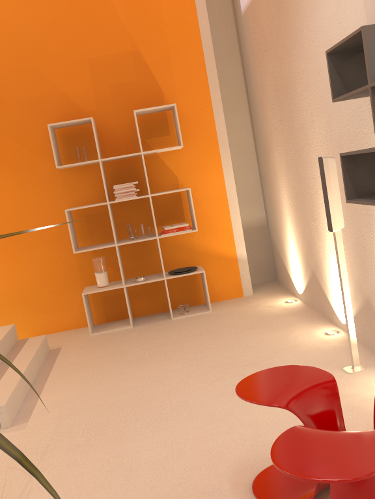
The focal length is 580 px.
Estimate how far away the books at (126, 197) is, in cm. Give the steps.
Edges: (114, 199), (137, 196)
Actual span ≈ 21.7 cm
Span in pixels = sqrt((137 - 114)^2 + (199 - 196)^2) = 23 px
Depth = focal length * actual span / span in pixels = 580 * 21.7 / 23 = 547.2 cm
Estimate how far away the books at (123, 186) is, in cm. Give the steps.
Edges: (112, 187), (135, 184)
Actual span ≈ 21.4 cm
Span in pixels = sqrt((135 - 112)^2 + (187 - 184)^2) = 23 px
Depth = focal length * actual span / span in pixels = 580 * 21.4 / 23 = 539.7 cm
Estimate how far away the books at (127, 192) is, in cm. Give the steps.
Edges: (114, 193), (139, 189)
Actual span ≈ 24.6 cm
Span in pixels = sqrt((139 - 114)^2 + (193 - 189)^2) = 25 px
Depth = focal length * actual span / span in pixels = 580 * 24.6 / 25 = 570.7 cm
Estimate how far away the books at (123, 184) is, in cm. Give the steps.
Edges: (113, 187), (138, 182)
Actual span ≈ 24.3 cm
Span in pixels = sqrt((138 - 113)^2 + (187 - 182)^2) = 25 px
Depth = focal length * actual span / span in pixels = 580 * 24.3 / 25 = 563.8 cm
